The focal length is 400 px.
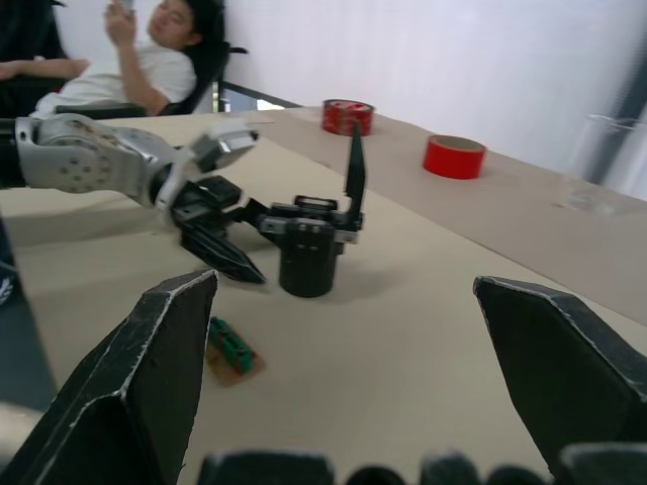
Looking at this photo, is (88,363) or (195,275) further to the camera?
(195,275)

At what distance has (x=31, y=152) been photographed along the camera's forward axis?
0.310 metres

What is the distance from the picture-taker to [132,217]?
397 mm

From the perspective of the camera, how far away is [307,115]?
2.894ft

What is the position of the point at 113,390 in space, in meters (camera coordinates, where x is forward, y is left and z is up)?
(0.057, 0.031, -0.022)

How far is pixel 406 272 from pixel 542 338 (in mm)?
287

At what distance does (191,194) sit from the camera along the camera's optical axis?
13.22 inches

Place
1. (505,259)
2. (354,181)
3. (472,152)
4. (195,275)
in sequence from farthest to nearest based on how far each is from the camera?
1. (472,152)
2. (505,259)
3. (354,181)
4. (195,275)

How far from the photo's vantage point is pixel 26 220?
37.3 cm

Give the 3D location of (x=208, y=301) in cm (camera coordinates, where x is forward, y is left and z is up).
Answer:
(9.9, 2.9, -1.5)

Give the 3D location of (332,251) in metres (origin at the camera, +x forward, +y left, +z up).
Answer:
(0.300, -0.005, -0.008)

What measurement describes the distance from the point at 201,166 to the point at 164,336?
0.275 meters

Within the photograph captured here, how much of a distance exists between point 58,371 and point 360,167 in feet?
0.762

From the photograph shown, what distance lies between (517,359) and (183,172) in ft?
0.987

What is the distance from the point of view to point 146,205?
36.4cm

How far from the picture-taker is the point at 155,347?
6.6 centimetres

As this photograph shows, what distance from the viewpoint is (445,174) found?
625 millimetres

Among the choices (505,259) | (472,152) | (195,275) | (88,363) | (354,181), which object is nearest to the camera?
(88,363)

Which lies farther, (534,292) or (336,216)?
(336,216)

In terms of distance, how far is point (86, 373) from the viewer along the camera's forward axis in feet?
0.201

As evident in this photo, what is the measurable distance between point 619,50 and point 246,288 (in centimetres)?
88.6

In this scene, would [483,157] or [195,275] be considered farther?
[483,157]

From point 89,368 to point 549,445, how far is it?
0.084 meters
